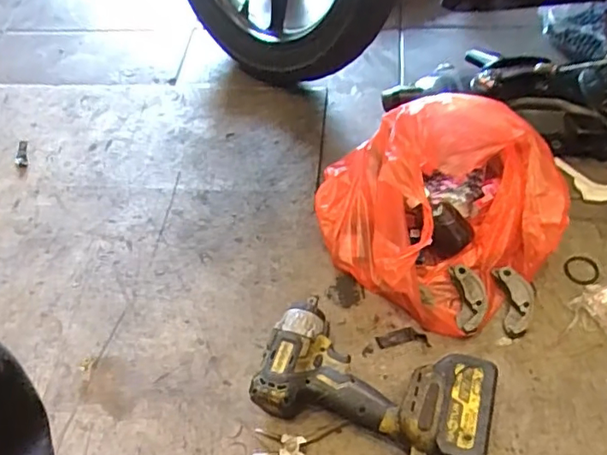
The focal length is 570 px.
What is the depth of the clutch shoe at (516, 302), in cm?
72.2
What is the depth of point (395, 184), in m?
0.717
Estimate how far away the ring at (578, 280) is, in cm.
76.0
